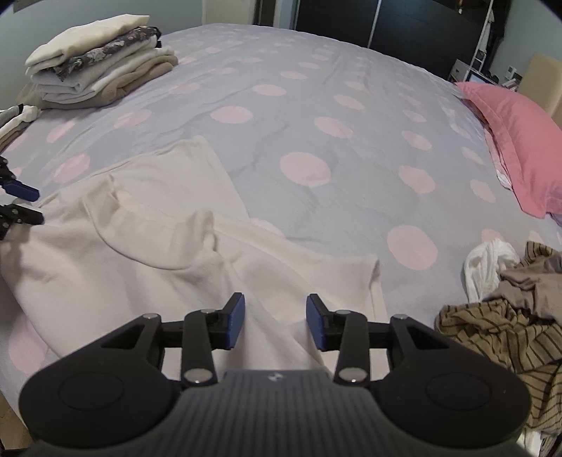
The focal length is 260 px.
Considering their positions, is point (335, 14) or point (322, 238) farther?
point (335, 14)

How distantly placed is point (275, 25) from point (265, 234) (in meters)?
2.470

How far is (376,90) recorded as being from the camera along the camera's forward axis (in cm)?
62.7

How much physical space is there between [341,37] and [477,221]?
2.227 meters

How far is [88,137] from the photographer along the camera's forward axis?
361 millimetres

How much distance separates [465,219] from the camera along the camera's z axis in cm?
34.3

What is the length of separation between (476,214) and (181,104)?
1.890 ft

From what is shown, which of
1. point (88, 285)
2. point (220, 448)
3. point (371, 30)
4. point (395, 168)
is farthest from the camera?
point (371, 30)

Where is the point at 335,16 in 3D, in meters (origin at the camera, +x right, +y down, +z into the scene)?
(0.505, -1.888, 1.619)

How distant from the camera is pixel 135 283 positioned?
7.31 inches

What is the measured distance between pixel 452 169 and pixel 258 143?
0.384m

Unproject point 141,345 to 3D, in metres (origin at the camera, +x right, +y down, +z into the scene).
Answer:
(-0.040, 0.032, 0.067)

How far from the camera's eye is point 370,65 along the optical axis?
832 mm

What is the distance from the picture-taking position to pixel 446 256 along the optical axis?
291 mm

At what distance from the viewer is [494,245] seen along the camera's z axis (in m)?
0.246

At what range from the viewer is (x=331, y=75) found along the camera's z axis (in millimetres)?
645

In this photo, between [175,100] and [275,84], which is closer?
[175,100]

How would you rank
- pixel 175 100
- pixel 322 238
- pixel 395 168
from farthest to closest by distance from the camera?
1. pixel 175 100
2. pixel 395 168
3. pixel 322 238

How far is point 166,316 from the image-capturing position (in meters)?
0.173

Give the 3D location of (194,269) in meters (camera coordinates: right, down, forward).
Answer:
(-0.060, 0.023, 0.183)

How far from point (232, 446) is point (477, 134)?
94.0 cm

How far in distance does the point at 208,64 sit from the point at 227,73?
0.110 metres

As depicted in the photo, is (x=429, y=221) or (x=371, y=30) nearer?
(x=429, y=221)
